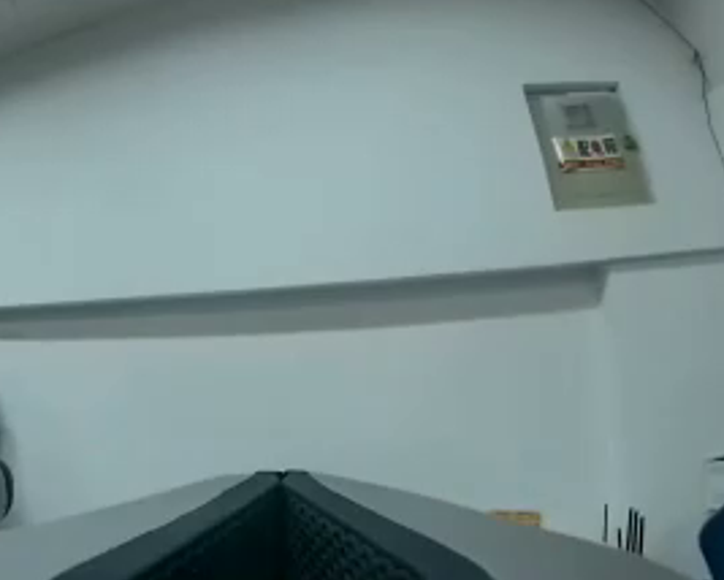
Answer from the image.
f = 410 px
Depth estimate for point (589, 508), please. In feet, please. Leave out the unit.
4.4
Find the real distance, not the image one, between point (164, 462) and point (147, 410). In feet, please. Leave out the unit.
0.7
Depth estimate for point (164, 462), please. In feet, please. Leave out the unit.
4.6
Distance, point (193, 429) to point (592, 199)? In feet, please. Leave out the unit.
5.5
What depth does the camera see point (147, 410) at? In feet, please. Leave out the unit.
4.7
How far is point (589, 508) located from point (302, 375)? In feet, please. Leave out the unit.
3.8
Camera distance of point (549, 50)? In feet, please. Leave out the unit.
4.9
